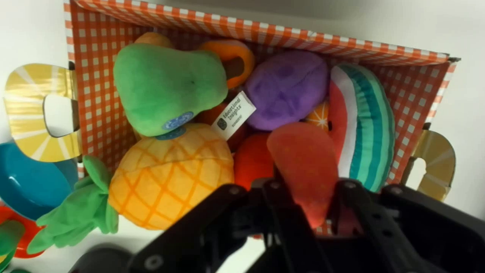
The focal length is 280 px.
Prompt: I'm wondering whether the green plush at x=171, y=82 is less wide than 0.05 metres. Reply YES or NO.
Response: NO.

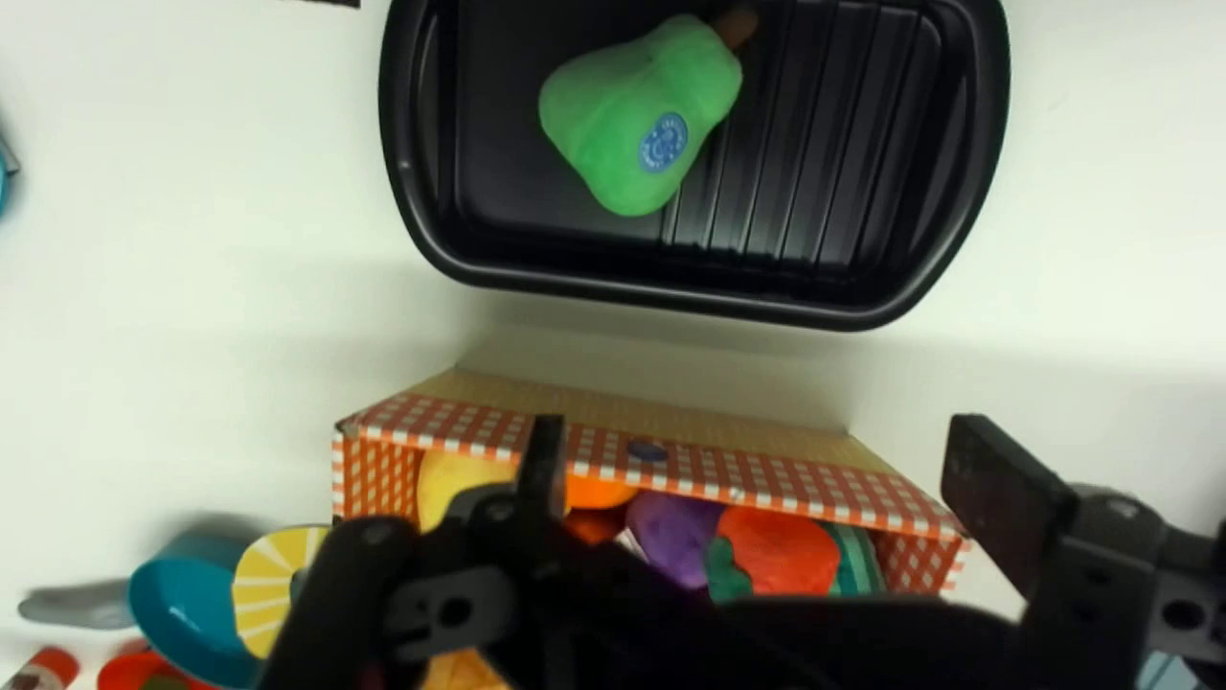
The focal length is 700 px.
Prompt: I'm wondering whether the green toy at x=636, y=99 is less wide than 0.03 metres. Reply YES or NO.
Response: NO.

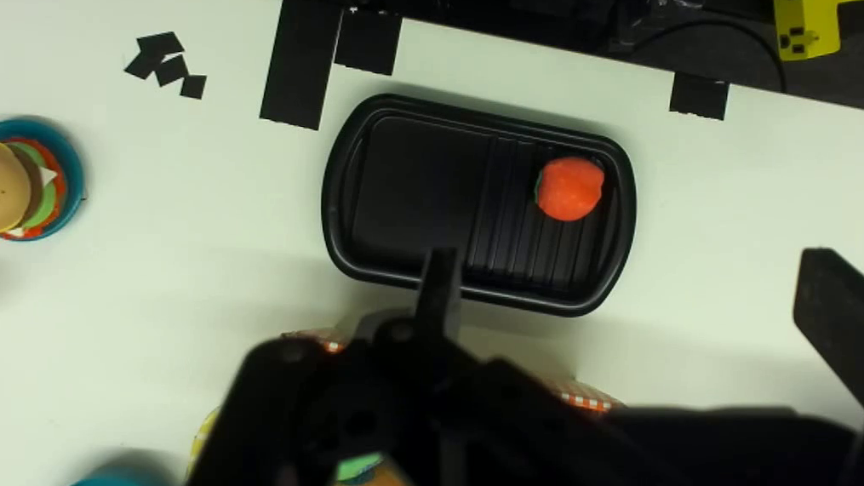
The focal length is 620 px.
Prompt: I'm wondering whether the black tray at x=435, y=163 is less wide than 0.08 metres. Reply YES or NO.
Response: NO.

